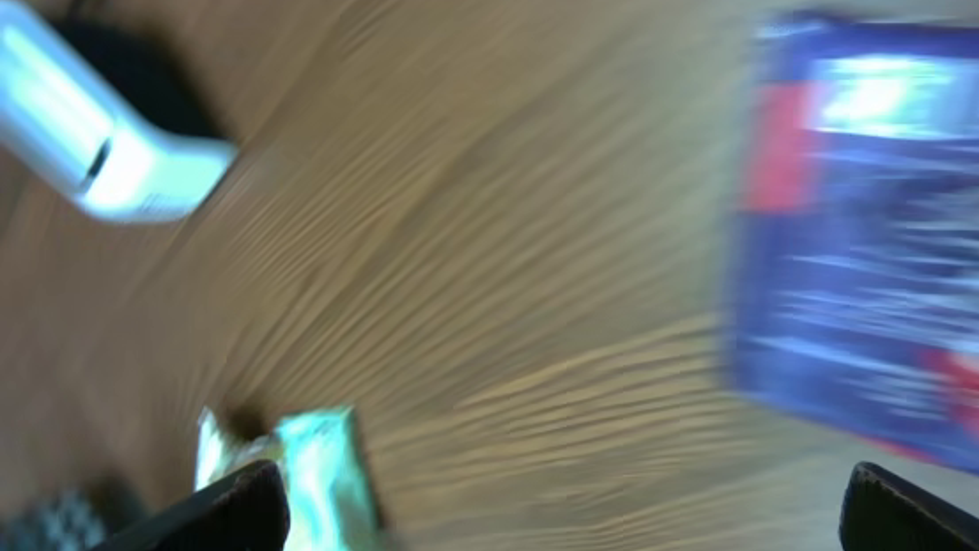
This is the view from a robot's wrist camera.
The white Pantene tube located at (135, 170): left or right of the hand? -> left
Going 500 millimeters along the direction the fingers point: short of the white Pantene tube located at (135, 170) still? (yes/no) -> no
